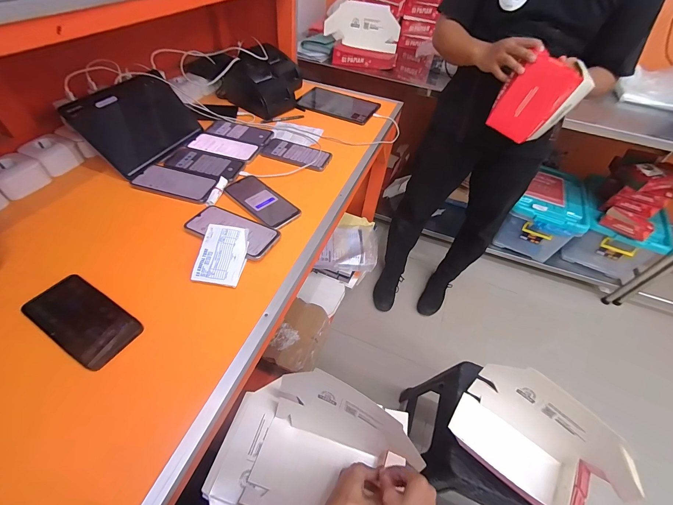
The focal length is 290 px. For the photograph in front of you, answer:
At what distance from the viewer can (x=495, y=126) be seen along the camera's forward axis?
811mm

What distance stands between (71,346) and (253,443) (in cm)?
35.0

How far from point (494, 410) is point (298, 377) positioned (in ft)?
1.608

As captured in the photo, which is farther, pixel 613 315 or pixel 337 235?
pixel 613 315

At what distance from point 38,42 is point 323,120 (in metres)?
0.605

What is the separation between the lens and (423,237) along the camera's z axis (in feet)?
4.792

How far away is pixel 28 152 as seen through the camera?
612 mm

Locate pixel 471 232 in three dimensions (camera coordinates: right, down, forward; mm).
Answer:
(579, -84, 1259)

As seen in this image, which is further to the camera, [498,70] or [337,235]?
[337,235]

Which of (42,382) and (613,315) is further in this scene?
(613,315)

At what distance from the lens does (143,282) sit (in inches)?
27.76

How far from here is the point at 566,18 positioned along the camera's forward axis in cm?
79.9

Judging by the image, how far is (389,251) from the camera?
1433 mm

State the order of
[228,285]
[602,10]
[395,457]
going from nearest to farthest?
[228,285], [395,457], [602,10]

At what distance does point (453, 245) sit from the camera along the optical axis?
1.392m

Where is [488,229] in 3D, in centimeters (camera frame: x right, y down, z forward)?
(62.3, -9.4, 120.4)

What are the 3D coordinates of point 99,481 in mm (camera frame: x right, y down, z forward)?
(-518, 501, 641)

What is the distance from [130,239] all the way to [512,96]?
98.6cm

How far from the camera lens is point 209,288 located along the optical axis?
31.77 inches

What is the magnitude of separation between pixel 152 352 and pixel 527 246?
5.470 ft

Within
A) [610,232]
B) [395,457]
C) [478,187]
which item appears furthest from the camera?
[610,232]

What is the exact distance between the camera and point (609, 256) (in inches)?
56.75

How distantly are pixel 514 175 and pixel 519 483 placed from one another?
92.1 cm
